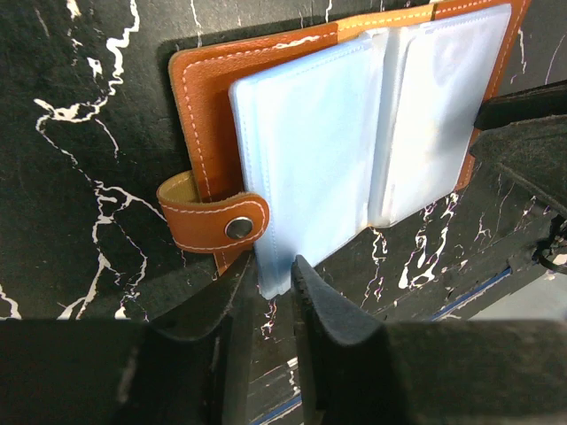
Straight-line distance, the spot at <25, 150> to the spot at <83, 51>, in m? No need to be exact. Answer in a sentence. It comes to 0.03 metres.
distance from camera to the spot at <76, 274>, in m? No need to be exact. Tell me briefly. Roughly 0.13 metres from the viewpoint.
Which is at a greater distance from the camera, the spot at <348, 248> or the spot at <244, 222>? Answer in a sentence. The spot at <348, 248> lies farther out.
